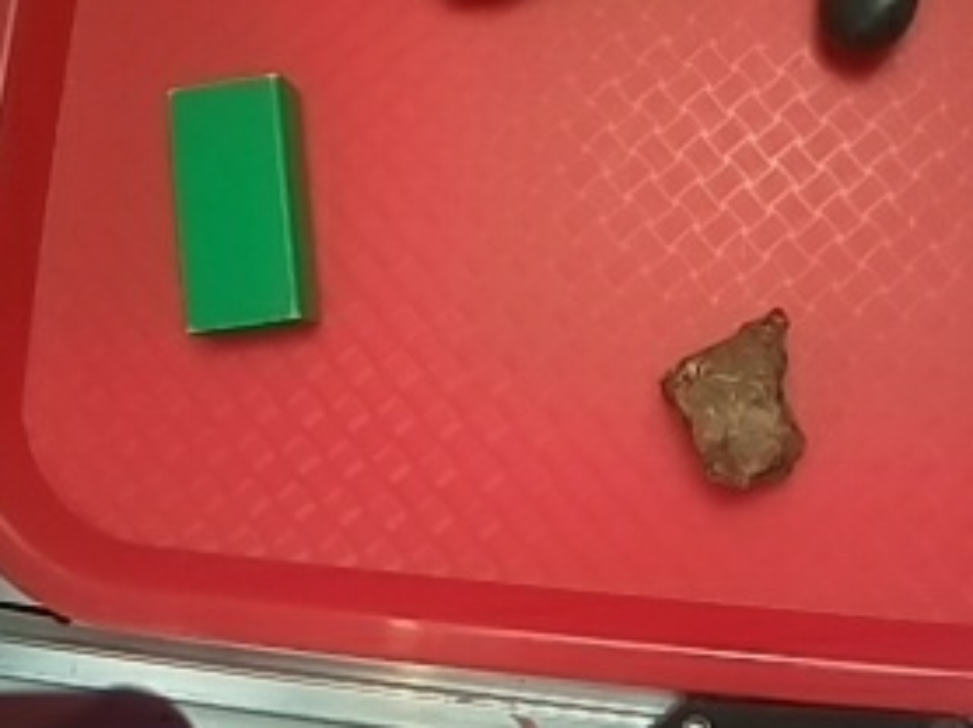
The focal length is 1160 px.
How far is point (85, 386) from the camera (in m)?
0.307
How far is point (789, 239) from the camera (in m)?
0.300
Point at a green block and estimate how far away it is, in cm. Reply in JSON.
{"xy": [236, 204], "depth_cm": 30.0}
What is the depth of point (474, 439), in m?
0.300
